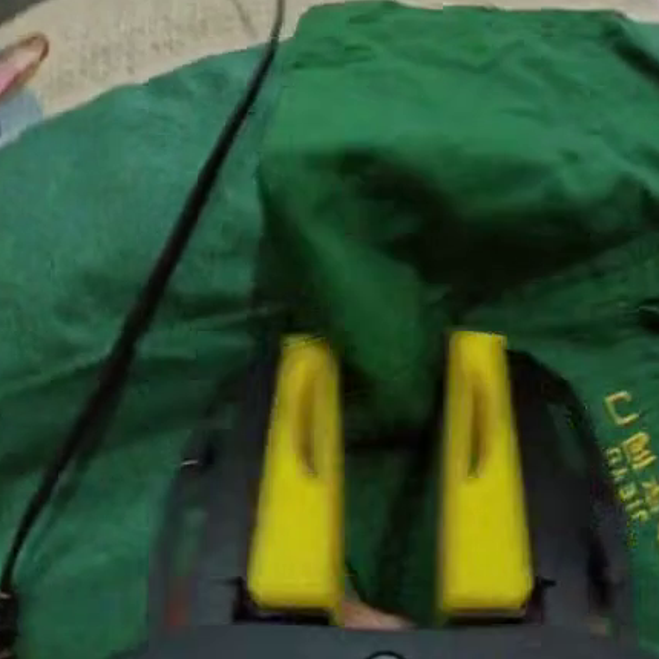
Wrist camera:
From where the picture was taken, the spot at [242, 258] is about 19.9 centimetres away.
Between the spot at [653, 586] and the spot at [74, 541], the greater distance from the camera belongs to the spot at [74, 541].
The camera sees the spot at [633, 34] at a depth of 20.9 centimetres.
